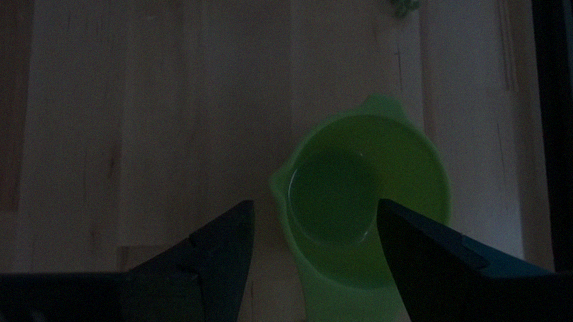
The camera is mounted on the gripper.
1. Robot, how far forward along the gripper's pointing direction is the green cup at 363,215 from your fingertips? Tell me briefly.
Close to 0.053 meters.
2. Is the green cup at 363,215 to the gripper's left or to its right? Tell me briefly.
My answer: right.
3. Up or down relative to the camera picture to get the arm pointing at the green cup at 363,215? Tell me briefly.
Down, toward the green cup at 363,215.
